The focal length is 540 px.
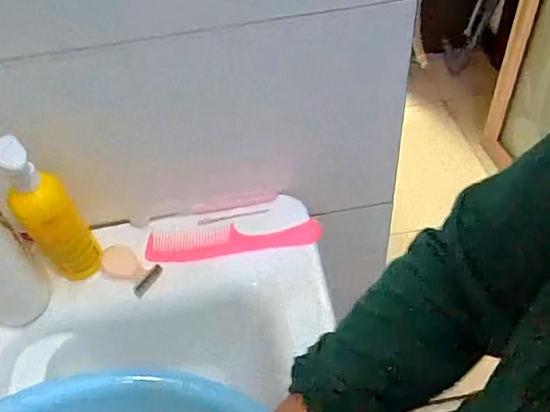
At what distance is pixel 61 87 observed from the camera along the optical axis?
0.553 meters

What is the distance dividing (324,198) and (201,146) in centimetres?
18.6

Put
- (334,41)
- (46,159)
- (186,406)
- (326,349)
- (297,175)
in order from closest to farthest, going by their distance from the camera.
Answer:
(326,349) → (186,406) → (334,41) → (46,159) → (297,175)

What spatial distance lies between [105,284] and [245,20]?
0.337 m

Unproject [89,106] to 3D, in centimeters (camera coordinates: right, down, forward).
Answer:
(-19.7, -10.6, 57.6)

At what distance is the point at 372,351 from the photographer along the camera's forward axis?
1.188ft

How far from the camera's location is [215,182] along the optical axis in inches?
26.80

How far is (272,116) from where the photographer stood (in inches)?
24.69

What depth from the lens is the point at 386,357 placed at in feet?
1.172

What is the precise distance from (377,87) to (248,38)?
0.173 metres

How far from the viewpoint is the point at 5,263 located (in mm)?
557

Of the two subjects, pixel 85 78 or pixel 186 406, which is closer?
pixel 186 406

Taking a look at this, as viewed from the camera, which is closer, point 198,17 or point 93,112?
point 198,17

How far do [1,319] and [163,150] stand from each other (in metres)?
0.253

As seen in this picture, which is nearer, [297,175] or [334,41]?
[334,41]

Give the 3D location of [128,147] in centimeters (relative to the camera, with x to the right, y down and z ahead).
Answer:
(-17.0, -6.8, 62.5)

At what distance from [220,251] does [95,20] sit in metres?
0.286

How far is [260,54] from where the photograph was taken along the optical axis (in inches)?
21.55

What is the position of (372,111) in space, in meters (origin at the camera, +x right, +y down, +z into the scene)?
(0.118, -0.115, 0.648)

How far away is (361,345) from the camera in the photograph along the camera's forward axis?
36.5cm

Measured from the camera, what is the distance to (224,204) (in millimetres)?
698

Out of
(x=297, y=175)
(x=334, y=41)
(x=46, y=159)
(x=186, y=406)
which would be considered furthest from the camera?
(x=297, y=175)

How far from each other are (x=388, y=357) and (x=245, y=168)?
370mm
